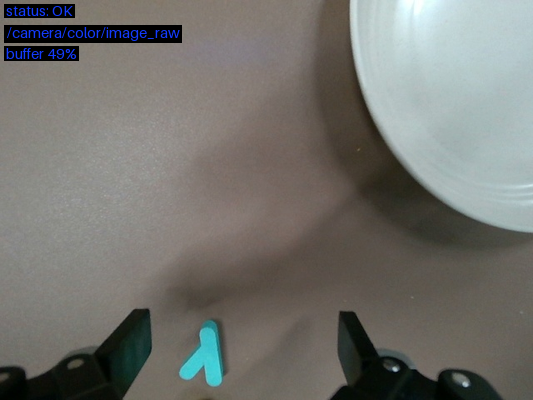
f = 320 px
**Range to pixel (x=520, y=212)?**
approx. 160 mm

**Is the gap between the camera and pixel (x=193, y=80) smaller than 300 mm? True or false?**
true

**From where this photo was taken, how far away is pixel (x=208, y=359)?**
approx. 172 mm

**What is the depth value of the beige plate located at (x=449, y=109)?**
approx. 164 mm

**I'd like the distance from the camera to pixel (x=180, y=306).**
approx. 175 mm

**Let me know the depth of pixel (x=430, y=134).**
approx. 163 mm

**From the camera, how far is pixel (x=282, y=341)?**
approx. 182 mm

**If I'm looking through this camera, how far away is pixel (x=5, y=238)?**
approx. 165 mm

